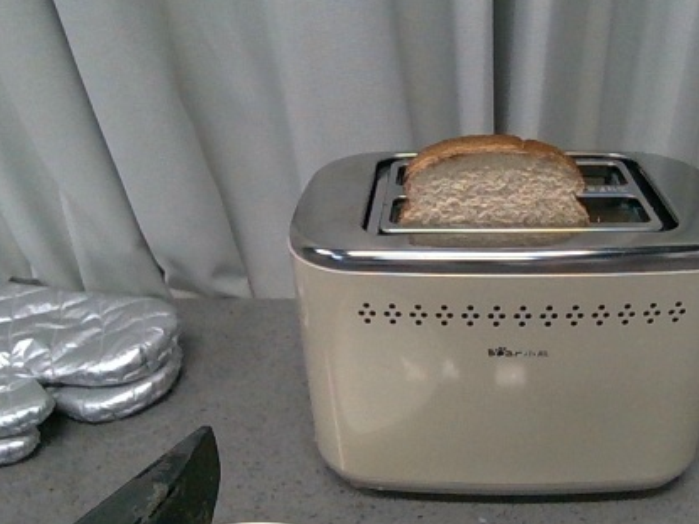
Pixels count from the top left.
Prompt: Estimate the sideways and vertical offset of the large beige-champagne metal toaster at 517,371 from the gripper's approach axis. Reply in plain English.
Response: Aligning the claw with the large beige-champagne metal toaster at 517,371 in the gripper's frame takes 4 cm to the right and 15 cm down.

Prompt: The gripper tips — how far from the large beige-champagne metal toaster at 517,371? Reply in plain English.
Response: The large beige-champagne metal toaster at 517,371 sits 27 cm from the gripper's fingertips.

